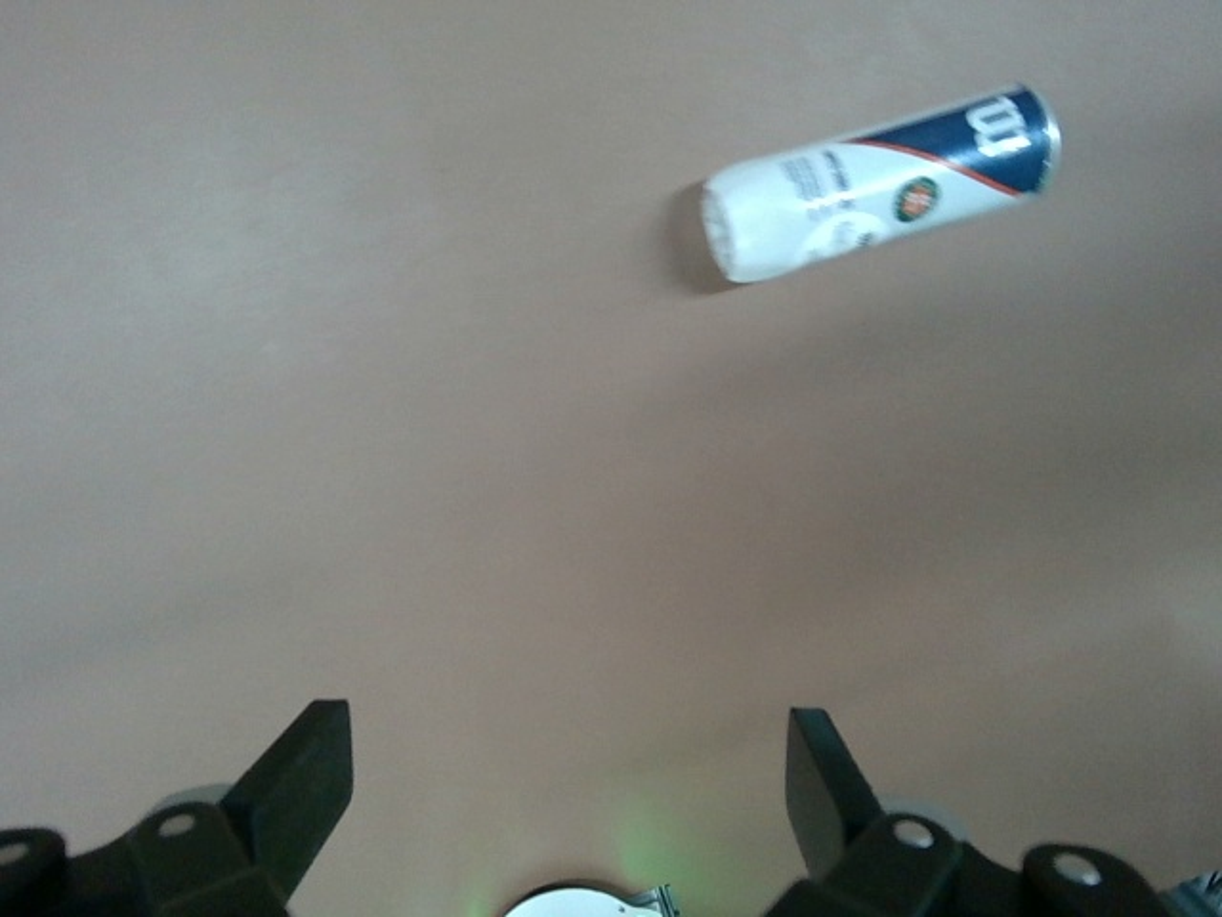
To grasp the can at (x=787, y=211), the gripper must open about 6.8 centimeters.
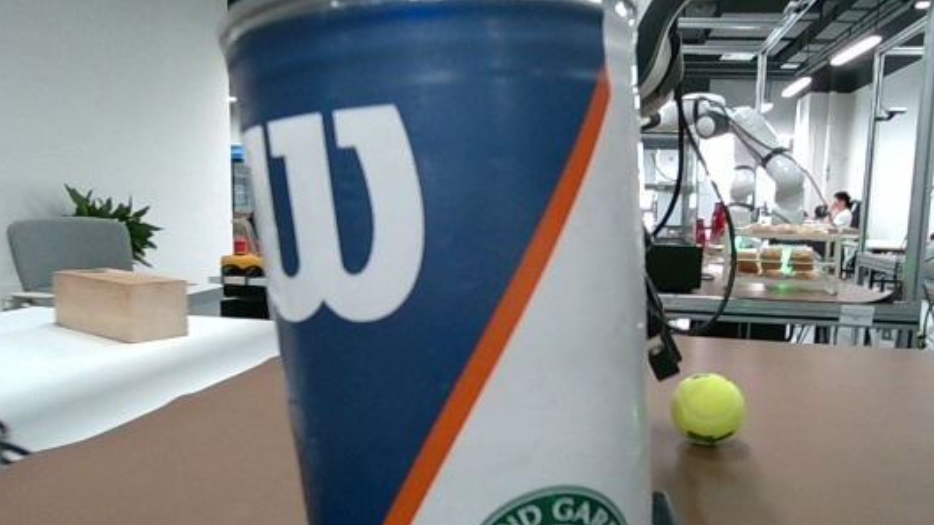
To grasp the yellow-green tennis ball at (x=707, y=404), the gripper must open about 6.6 centimeters.
